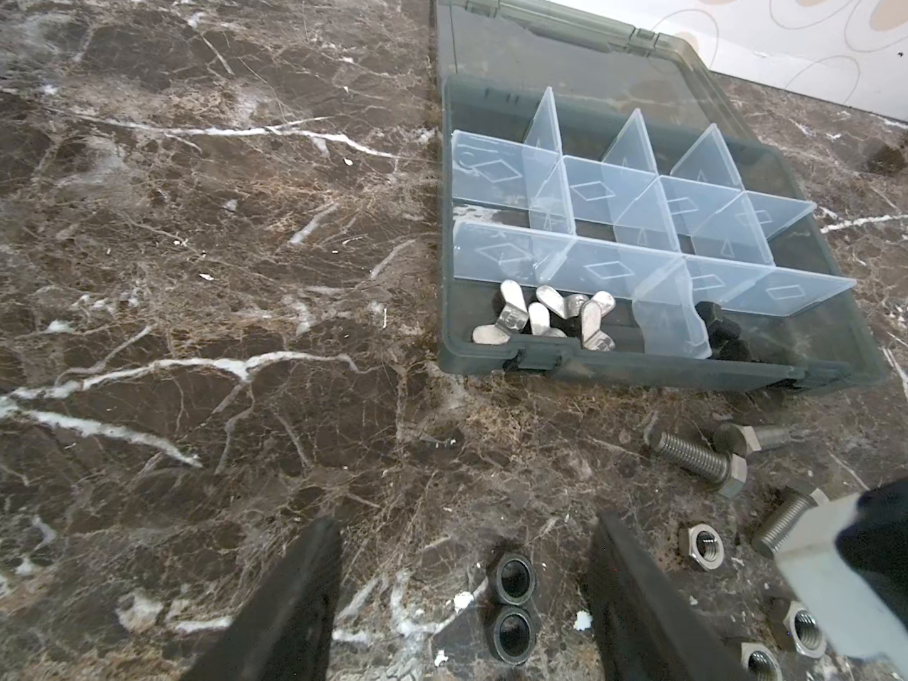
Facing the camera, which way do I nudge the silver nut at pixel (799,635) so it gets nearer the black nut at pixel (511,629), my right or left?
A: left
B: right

B: right

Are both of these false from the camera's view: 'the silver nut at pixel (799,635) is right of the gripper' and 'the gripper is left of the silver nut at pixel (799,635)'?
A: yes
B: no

B: no

